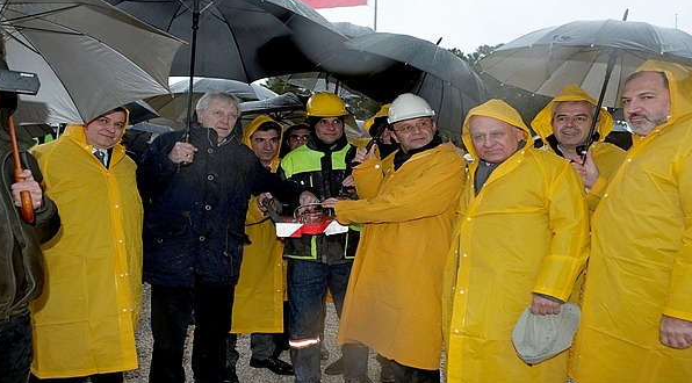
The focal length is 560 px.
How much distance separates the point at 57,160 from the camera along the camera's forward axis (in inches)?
125

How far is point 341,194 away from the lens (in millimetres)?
4418

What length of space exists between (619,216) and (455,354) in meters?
1.10

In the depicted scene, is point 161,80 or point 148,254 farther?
point 148,254

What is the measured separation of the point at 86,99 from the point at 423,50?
2.15m

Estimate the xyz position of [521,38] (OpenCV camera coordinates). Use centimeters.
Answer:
(112, -97, 356)

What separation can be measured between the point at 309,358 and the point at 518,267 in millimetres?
1934

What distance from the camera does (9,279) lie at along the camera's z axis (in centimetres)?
219

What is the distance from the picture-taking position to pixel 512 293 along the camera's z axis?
2.93 m

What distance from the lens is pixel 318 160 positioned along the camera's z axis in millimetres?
4435

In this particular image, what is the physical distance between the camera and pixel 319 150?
446 centimetres

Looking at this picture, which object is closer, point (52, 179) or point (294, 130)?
point (52, 179)

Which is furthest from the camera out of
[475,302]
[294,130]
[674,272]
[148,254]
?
[294,130]

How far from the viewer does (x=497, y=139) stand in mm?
3062

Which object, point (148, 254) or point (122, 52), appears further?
point (148, 254)

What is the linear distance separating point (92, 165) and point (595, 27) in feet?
9.76

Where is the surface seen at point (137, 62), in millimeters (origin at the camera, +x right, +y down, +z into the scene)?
(-1066, -662, 2863)

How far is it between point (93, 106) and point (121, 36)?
43cm

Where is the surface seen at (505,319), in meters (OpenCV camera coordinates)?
(0.84, 0.67, 2.94)

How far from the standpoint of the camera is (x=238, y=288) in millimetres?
4872

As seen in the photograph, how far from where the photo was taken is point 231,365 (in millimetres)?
4760

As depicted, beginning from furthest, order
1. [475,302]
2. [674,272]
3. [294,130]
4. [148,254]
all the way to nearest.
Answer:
[294,130] > [148,254] > [475,302] > [674,272]

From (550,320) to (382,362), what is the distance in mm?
2199
